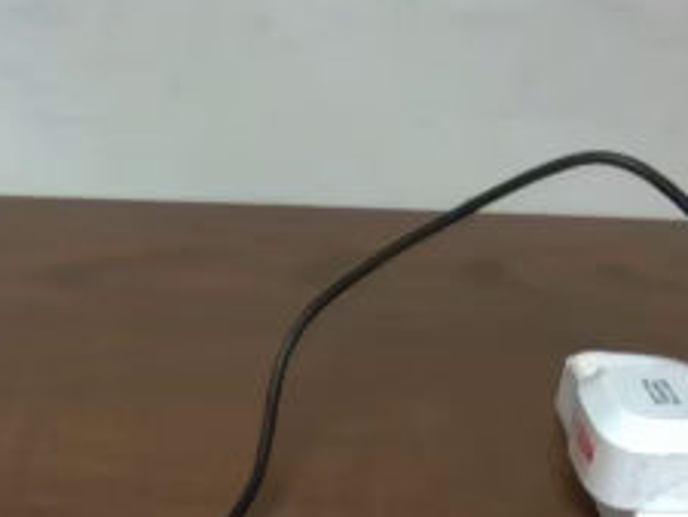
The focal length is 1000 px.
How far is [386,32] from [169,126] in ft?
0.455

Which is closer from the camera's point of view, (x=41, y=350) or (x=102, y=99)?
(x=41, y=350)

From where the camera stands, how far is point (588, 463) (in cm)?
35.0

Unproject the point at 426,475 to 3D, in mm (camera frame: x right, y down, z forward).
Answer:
(32, 86, 392)

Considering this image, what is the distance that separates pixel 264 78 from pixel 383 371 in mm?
218

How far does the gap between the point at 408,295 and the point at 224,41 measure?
0.186 meters

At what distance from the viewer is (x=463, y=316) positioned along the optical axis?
1.677ft

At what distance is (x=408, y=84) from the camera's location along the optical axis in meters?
0.600

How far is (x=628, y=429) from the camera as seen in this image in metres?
0.336

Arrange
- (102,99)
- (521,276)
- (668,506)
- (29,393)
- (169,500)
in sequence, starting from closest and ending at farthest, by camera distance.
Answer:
(668,506) → (169,500) → (29,393) → (521,276) → (102,99)

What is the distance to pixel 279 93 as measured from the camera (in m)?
0.599

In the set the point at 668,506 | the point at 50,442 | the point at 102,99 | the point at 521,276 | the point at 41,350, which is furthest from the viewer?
the point at 102,99

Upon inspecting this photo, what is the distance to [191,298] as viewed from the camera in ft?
1.673

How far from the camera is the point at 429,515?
1.211ft

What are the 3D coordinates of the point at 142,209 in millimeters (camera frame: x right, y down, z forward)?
(-125, -30, 608)

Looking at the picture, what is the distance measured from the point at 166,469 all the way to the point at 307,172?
0.277m

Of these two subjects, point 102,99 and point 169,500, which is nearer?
point 169,500

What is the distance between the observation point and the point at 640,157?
627 mm

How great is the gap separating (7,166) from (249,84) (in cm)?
15.9

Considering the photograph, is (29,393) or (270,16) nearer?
(29,393)

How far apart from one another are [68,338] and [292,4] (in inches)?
9.26

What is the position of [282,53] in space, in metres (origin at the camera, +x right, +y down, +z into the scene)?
(-0.037, -0.117, 0.590)

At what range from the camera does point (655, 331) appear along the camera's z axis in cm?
51.1
